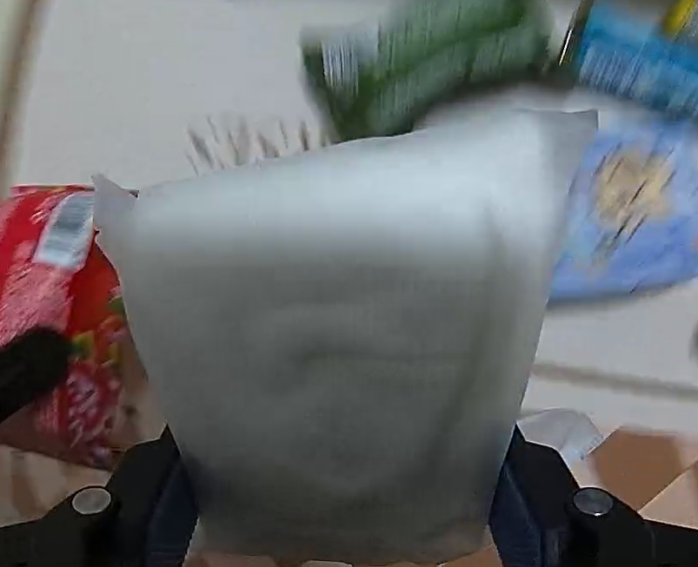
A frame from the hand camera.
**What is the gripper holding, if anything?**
A plain whitish packet

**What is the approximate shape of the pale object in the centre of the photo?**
Roughly rectangular, with pointed upper corners

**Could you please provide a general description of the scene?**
A pale, pillow-like packet fills the centre of the view between two dark gripper fingers. Several colourful packages, including red, green and blue ones, lie around it on a light surface. Parts of the image are blurred, and a brown and beige patterned area is visible near the bottom.

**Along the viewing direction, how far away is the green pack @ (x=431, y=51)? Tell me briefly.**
23.8 cm, roughly.

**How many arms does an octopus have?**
Eight

